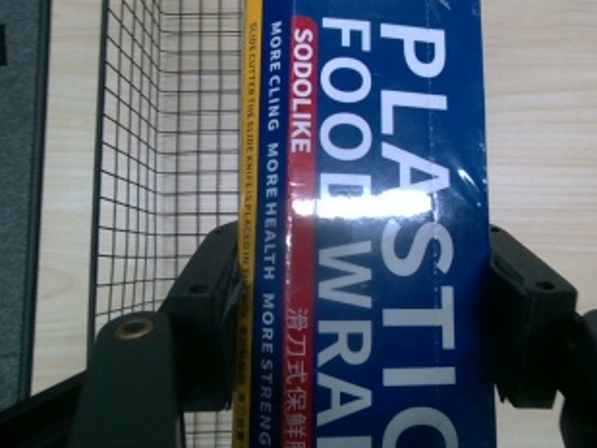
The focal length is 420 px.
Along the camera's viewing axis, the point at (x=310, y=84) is 7.4 cm out.
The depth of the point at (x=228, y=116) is 26.7 cm.
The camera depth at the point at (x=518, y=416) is 25.0 cm.
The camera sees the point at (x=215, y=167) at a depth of 26.4 cm.
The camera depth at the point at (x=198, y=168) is 26.4 cm.
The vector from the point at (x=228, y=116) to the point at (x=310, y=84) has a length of 20.3 cm.
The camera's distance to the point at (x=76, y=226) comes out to 26.4 cm.
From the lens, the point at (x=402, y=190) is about 7.4 cm away.
